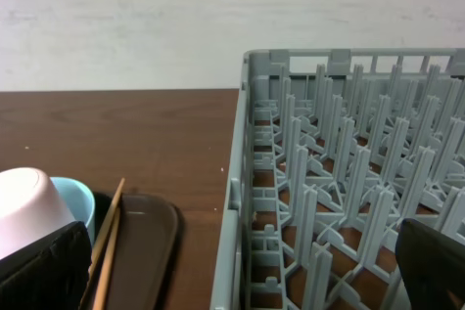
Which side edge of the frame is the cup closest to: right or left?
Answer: Left
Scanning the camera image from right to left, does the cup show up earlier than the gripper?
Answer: No
